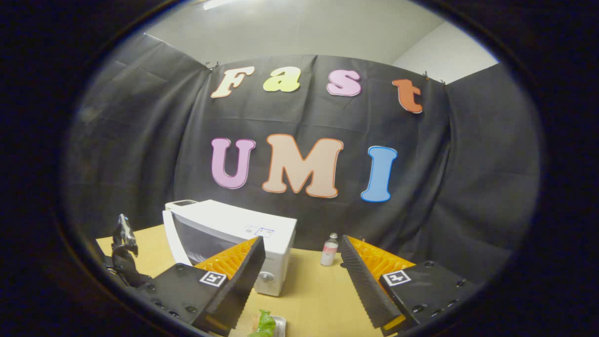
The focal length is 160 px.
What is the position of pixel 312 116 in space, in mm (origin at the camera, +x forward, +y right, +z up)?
(737, 61, 288)

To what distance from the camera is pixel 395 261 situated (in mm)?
79

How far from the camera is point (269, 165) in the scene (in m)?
0.752

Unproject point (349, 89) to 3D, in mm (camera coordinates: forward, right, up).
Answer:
(718, 261, 483)

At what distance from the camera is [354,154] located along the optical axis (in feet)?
2.307

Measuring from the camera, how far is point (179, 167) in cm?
83.4

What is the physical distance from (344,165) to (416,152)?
0.407 meters

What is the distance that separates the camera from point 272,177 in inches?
29.44

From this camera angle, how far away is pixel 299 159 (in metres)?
0.733

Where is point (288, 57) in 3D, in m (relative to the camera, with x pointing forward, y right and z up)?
(0.788, -0.083, 0.825)

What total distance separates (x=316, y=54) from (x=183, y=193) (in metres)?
1.332

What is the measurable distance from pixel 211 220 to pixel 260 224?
167mm

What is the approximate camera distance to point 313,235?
0.720 metres

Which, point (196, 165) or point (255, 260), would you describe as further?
point (196, 165)

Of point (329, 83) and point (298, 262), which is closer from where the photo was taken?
point (298, 262)

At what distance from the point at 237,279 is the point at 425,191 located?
3.017 feet

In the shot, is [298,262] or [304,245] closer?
[298,262]

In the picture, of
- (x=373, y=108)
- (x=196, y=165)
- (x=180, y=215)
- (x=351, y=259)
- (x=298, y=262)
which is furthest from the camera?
(x=196, y=165)

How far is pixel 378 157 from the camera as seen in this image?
0.683 metres

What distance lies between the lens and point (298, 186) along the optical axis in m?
0.730

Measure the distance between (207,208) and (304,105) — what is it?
68.9 cm

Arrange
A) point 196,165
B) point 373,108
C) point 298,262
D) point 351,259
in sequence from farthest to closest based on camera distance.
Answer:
point 196,165
point 373,108
point 298,262
point 351,259

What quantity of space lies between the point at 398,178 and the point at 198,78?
154.6 cm
